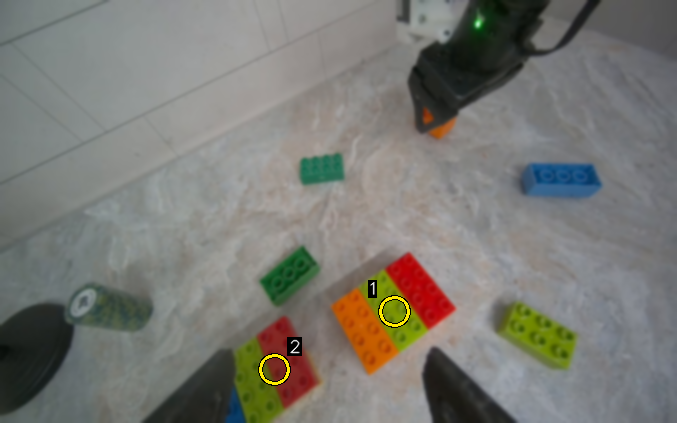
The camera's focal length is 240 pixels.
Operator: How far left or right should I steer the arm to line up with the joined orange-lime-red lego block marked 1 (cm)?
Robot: 5.9 cm to the right
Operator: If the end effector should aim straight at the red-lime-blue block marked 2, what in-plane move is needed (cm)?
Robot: 4.7 cm to the left / 11.2 cm down
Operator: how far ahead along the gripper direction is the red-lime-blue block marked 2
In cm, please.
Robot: 6.7 cm
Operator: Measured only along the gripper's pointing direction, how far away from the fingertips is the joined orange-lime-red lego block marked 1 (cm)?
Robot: 9.4 cm
